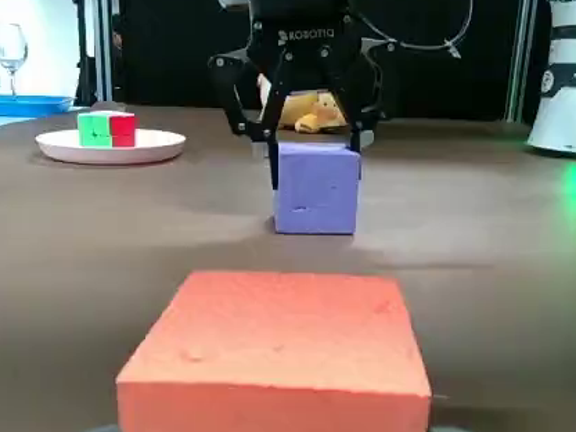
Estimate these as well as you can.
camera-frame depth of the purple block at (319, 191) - 39 centimeters
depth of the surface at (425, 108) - 154 centimeters
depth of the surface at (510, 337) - 25 centimeters
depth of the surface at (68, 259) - 34 centimeters
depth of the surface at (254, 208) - 47 centimeters
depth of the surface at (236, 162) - 70 centimeters
